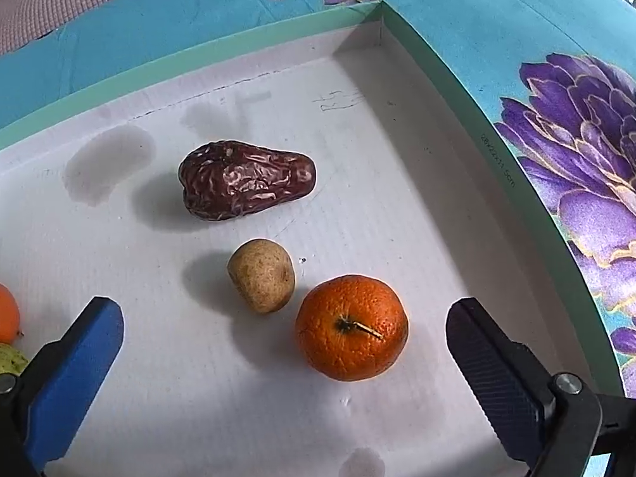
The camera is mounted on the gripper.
1. A scan reads the image's pixels row by row starting from the top. Which does it reach first, the red date or the longan?
The red date
2. If this photo were printed and then turned round through a half circle, which side would the green-rimmed white tray at column 136, row 235 be on, left or right?
Right
